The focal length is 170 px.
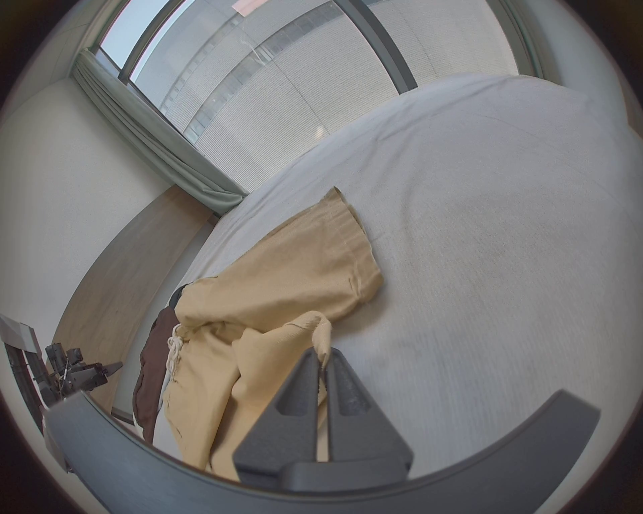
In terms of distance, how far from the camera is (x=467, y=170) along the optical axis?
146 millimetres

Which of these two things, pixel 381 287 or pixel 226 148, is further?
pixel 226 148

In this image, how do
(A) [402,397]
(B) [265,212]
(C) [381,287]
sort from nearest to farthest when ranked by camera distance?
(A) [402,397] → (C) [381,287] → (B) [265,212]

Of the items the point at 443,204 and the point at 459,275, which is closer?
the point at 459,275

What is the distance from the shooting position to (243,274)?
0.277 metres

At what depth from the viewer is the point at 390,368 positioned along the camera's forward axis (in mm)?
97

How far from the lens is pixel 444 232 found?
0.127 m

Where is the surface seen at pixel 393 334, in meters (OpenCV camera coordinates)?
(0.050, 0.053, 0.110)

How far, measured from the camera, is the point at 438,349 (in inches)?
3.39

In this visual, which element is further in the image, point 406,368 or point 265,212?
point 265,212

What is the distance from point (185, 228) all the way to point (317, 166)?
42.14 inches

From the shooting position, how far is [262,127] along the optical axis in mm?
924

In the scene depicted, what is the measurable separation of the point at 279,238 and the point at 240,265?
0.090 m

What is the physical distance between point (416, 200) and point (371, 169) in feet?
0.471

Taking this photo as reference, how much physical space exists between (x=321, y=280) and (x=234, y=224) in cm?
69.0

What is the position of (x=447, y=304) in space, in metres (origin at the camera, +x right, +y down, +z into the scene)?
(0.084, 0.031, 0.098)

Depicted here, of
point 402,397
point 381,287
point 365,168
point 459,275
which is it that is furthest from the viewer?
point 365,168

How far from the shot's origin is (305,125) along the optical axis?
3.024ft

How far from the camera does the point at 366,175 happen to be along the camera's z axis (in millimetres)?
273

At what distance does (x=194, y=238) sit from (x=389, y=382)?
4.469 feet

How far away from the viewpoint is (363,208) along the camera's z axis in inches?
8.55

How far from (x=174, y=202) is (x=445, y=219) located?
4.828 ft

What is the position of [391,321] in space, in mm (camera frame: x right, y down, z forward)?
(51, 46, 115)
